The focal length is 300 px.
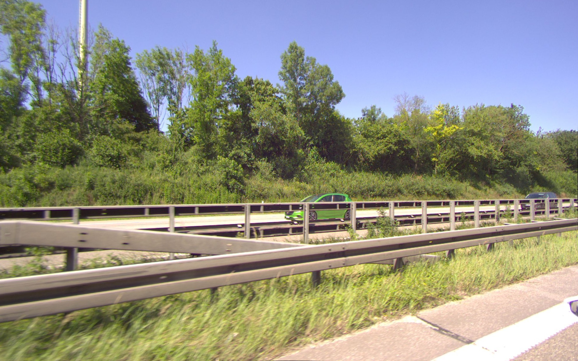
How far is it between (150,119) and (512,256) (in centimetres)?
3963

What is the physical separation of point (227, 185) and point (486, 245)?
2356cm

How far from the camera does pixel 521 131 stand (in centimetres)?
6292

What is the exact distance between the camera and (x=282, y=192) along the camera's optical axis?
29.8 meters

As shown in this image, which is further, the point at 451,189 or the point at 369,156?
the point at 451,189

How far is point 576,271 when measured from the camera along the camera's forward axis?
16.8 feet

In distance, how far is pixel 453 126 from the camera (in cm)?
4825

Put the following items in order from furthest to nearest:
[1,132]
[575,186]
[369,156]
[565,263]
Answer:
[575,186]
[369,156]
[1,132]
[565,263]

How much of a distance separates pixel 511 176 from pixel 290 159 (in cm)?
5157

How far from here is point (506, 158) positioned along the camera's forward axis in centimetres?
5792

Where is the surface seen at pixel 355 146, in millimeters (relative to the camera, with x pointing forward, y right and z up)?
(41611, 9110, 4963)

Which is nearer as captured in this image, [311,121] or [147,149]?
[147,149]

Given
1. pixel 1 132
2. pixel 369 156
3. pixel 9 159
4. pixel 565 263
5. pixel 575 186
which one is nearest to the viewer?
pixel 565 263

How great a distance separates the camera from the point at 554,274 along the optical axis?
4.99 metres

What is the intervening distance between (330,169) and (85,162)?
24678mm

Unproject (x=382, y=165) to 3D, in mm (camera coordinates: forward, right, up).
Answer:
(43422, 13324, 2433)

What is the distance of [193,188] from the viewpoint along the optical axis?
83.4 feet

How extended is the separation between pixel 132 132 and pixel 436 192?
126 ft

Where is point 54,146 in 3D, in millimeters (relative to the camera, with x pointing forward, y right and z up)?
(23288, -18589, 2744)

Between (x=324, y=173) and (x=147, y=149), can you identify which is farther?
(x=324, y=173)

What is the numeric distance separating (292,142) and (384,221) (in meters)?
27.5

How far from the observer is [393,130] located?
4077cm

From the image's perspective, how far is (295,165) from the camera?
115 ft
